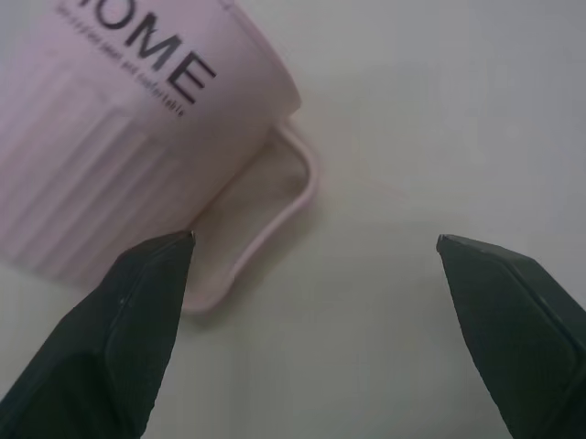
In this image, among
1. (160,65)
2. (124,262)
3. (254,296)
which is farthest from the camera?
(254,296)

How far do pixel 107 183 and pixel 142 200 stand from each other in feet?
0.036

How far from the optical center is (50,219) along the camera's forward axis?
0.350ft

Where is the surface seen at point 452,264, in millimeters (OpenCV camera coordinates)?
(42, 12, 94)

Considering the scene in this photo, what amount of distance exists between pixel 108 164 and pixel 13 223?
35 mm

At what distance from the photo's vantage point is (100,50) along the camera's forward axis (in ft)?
0.317

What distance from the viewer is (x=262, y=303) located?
133 mm

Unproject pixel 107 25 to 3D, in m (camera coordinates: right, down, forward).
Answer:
(-0.050, -0.053, 0.096)

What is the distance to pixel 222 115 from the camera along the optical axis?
0.107 meters

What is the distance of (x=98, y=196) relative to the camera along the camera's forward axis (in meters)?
0.106

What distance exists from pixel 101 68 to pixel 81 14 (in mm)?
15

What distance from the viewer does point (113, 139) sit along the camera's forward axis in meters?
0.101

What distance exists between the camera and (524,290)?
0.219ft

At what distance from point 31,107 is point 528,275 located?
0.425 ft

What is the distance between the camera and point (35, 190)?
10.4 cm

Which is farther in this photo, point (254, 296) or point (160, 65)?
point (254, 296)

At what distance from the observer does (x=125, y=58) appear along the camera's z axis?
0.318ft

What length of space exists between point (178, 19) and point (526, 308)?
0.106 meters

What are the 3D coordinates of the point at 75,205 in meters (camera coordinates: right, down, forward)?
(-0.065, -0.005, 0.106)

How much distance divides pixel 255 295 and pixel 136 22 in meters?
0.094

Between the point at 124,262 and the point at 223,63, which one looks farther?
the point at 223,63

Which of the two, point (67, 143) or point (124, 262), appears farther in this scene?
point (67, 143)

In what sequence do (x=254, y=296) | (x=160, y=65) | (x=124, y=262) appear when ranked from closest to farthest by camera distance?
(x=124, y=262)
(x=160, y=65)
(x=254, y=296)
